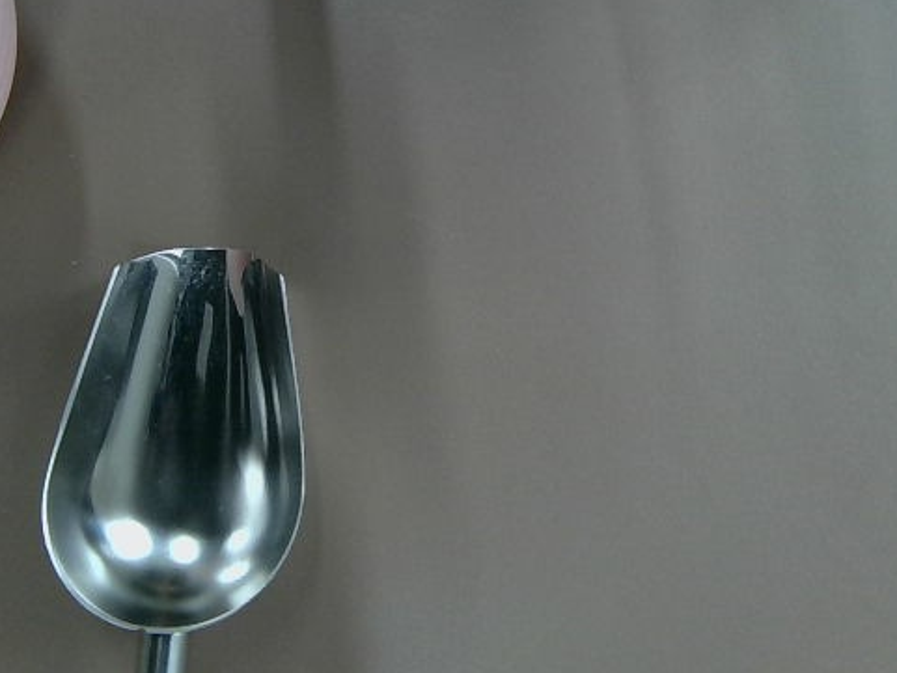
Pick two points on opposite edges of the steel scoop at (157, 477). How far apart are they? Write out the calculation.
Real size ≈ 9.5 cm
Endpoints: (47, 477), (303, 477)
Size in the image = 303 − 47 = 256 px
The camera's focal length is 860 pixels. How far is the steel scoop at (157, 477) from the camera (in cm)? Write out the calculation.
Distance from the camera = focal length × real size / size in the image = 860 × 9.5 / 256 = 31.9 cm
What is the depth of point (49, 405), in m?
0.362
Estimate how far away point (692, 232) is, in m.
0.355
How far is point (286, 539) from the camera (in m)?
0.312
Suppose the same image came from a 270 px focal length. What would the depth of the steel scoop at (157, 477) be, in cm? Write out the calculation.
Distance from the camera = focal length × real size / size in the image = 270 × 9.5 / 256 = 10.0 cm
